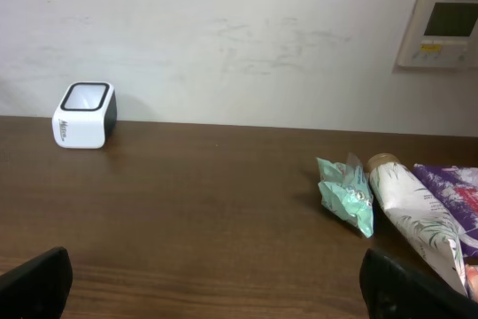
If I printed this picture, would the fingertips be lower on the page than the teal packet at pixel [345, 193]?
Yes.

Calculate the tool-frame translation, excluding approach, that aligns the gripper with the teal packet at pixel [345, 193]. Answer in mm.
161 mm to the right; 112 mm down.

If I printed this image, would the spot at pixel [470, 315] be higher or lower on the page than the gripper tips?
Lower.

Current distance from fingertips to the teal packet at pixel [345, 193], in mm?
302 mm.

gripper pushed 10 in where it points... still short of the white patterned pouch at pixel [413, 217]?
No.

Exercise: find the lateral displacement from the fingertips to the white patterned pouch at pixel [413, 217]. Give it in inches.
9.0 in to the right.

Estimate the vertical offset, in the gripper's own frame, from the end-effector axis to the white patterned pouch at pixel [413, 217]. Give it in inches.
4.9 in down.

